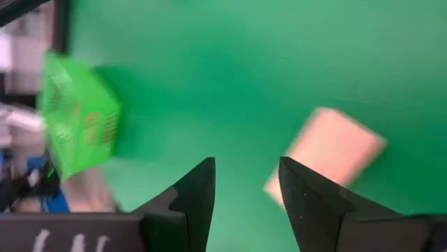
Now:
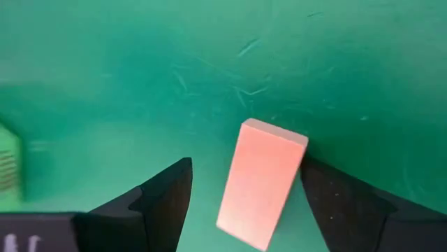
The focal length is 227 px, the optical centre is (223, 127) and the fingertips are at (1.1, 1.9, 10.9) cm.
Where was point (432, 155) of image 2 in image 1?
out of view
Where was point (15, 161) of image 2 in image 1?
[115, 121]
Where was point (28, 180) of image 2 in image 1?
[120, 140]
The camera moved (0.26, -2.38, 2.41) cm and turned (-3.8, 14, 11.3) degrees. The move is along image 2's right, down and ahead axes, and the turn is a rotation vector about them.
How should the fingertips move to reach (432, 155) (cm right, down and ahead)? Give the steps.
Match in image 1: out of view, so can't triangulate
Estimated depth ≈ 9.3 cm
Right of the camera = (x - centre x) × depth / focal length = (432 - 223) × 9.3 / 227 = 8.6 cm
Down from the camera = (y - centre y) × depth / focal length = (155 - 127) × 9.3 / 227 = 1.1 cm
From the fingertips = (right, down, depth) - fingertips = (8.6, 1.1, 9.3) - (1.1, 1.9, 10.9) = (7.5, -0.8, -1.6) cm
If I closed now, would that point be between the fingertips? no
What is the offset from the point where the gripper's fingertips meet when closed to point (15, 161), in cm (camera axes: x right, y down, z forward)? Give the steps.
Match in image 1: (115, 121)
Lens distortion: small
With the camera's turn undone = (115, 121) rotated by (3.8, -14, -11.3) degrees = (36, 135)
Parallax in y = 135 - 161 = -26 px
Pixels from centre = 135 - 127 = 8 px
Depth = (focal length × move down - pixels from centre × move ahead) / parallax = (227 × (-2.38) - 8 × 2.41) / (-26) = (-540.26 - 19.28) / (-26) = -559.54 / (-26) = 21.5 cm
Right of the camera ≈ -20.1 cm
Down from the camera ≈ 3.2 cm
From the fingertips = (right, down, depth) - fingertips = (-20.1, 3.2, 21.5) - (1.1, 1.9, 10.9) = (-21.2, 1.3, 10.6) cm
If I closed now, would that point be between the fingertips? no
